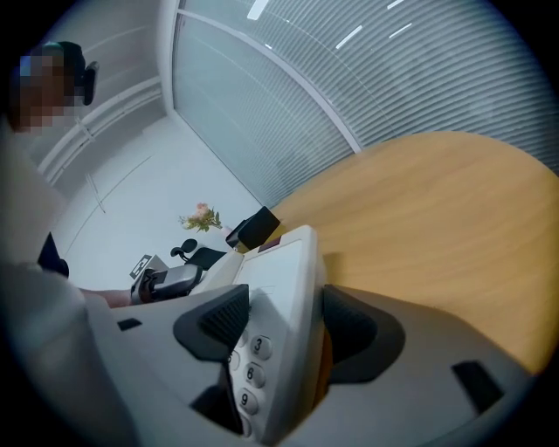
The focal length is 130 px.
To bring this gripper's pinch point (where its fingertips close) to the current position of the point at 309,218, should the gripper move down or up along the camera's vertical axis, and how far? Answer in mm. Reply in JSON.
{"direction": "up", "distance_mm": 59}

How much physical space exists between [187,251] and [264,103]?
1.236 metres

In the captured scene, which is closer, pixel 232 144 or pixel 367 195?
pixel 367 195

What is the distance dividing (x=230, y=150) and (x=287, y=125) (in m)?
0.693

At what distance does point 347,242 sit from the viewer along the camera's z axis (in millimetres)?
167

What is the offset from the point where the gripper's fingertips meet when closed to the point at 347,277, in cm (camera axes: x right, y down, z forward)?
(7.8, 0.7, 2.0)

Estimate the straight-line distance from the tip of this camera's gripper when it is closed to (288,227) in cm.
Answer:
26.3

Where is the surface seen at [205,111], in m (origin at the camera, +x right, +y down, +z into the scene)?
(-0.653, -0.961, 0.863)

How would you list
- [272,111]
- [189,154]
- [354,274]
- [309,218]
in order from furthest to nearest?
[189,154] > [272,111] > [309,218] > [354,274]

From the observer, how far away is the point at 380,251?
118mm

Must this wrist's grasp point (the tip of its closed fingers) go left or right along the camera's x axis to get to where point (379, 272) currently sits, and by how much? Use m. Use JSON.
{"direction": "right", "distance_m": 0.100}

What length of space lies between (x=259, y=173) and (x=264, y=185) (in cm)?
12.5

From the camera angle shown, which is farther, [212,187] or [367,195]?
[212,187]

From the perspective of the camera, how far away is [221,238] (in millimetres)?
1393

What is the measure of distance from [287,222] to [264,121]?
674mm

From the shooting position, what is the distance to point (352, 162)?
1.389ft

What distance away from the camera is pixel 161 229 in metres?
1.120

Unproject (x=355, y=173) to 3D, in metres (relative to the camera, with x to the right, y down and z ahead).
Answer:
(0.211, -0.134, 0.328)

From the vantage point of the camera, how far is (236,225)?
4.806 ft

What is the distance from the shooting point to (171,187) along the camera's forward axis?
1.211 meters

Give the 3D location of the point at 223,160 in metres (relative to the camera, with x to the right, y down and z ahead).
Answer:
(-0.612, -0.652, 1.274)

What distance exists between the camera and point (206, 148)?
1.267 metres

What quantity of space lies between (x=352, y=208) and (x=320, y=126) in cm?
53.6

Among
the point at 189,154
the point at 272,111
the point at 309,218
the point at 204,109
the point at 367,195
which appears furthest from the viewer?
the point at 189,154

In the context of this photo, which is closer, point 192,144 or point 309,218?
point 309,218

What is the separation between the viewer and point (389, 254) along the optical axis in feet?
0.350

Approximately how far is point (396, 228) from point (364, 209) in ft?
0.240
